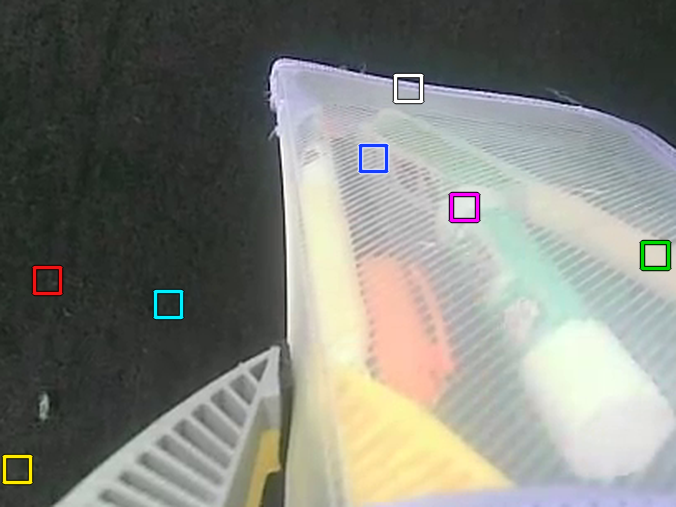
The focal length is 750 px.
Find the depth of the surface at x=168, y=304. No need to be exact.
25 centimetres.
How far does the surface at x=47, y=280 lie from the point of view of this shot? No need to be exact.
25 centimetres.
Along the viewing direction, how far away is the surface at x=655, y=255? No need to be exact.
20 centimetres.
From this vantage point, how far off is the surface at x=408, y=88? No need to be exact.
24 centimetres.
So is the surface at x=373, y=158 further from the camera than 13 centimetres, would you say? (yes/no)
Yes.
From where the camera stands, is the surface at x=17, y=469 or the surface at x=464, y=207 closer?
The surface at x=464, y=207.
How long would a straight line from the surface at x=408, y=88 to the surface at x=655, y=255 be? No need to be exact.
9 centimetres.
